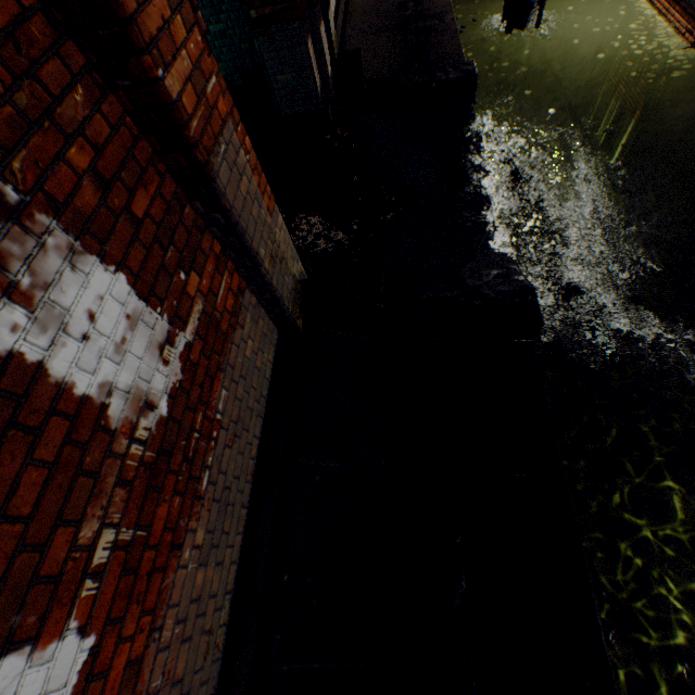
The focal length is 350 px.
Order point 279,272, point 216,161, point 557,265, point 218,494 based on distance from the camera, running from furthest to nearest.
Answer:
point 557,265, point 279,272, point 218,494, point 216,161

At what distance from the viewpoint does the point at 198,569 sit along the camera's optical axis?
1.83 meters

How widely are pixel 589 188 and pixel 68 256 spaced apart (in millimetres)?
12912

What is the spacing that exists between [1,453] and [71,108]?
3.88ft

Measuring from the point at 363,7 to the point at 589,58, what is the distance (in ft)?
27.1

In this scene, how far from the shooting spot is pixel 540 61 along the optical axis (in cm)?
1384

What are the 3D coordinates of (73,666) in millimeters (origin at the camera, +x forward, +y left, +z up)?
(1161, 916, -1065)

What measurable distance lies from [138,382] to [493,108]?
1240cm

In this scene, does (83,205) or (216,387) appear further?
(216,387)

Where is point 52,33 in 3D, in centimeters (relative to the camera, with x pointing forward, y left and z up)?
(118, 101, 107)

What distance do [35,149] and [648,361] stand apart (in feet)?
35.9

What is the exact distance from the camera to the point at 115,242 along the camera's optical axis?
1404 mm

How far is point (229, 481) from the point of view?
218 centimetres

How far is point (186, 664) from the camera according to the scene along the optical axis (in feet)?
5.61

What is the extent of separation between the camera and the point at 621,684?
5602 millimetres

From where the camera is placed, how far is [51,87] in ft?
3.85

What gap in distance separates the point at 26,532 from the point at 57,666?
471 mm

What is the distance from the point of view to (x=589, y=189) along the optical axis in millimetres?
10250

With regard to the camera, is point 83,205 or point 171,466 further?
point 171,466

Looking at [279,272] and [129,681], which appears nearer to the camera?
[129,681]

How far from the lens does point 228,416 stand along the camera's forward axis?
2.20 meters

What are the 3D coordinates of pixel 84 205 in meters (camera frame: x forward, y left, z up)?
(1.27, 0.97, 0.52)

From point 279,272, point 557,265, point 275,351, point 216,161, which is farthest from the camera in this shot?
point 557,265
